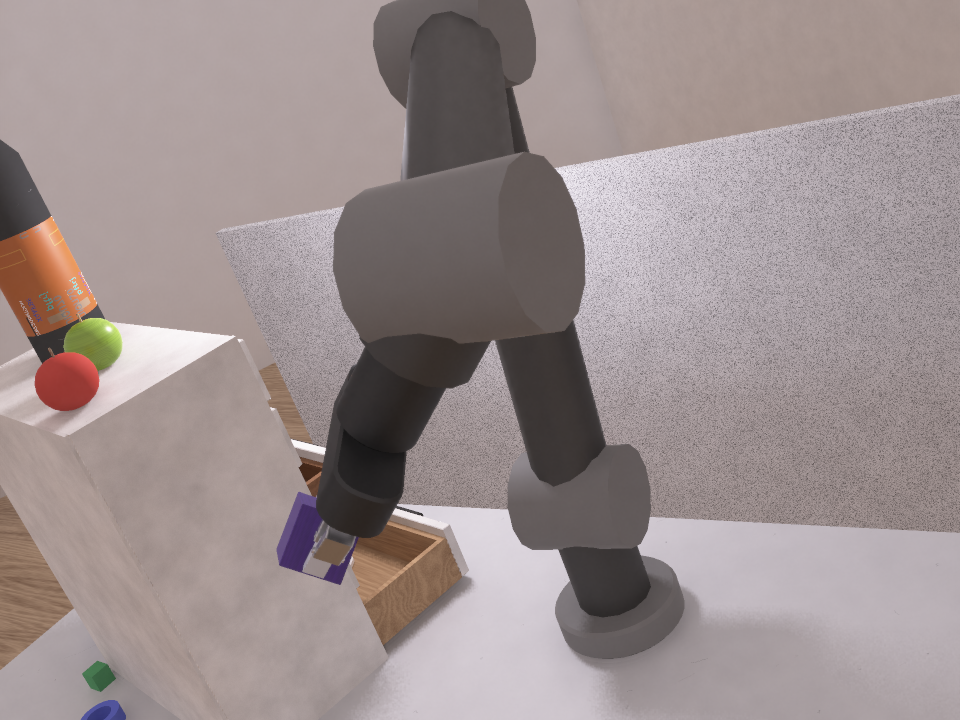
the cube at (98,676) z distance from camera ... 1.43 m
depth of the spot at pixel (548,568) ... 1.33 m
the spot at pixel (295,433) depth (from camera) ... 3.77 m
